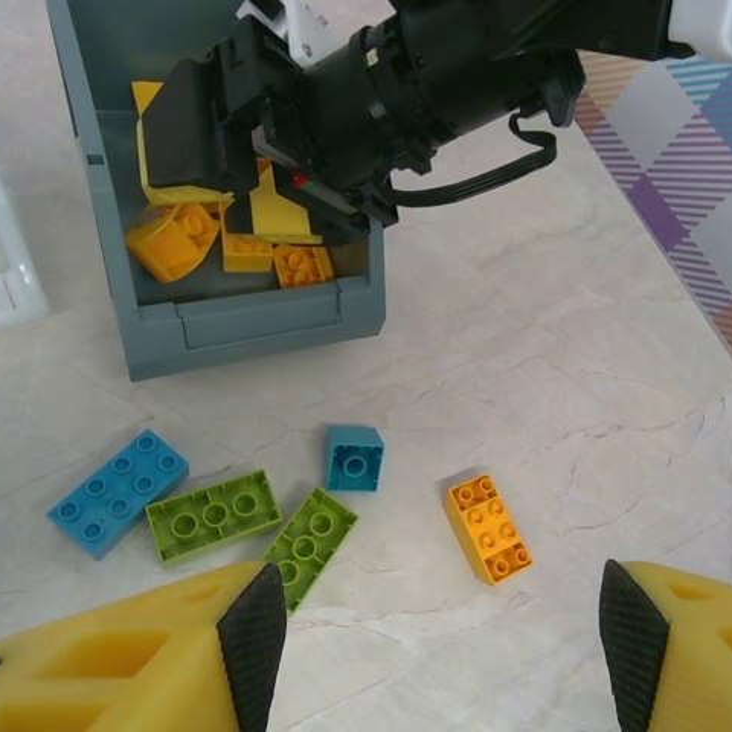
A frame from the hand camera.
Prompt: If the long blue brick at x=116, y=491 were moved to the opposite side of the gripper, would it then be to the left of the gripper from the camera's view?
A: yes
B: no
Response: B

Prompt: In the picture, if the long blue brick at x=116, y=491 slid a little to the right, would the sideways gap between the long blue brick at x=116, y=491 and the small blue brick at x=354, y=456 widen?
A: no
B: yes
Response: A

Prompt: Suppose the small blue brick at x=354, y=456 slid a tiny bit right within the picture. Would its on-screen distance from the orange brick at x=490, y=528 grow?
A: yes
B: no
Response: B

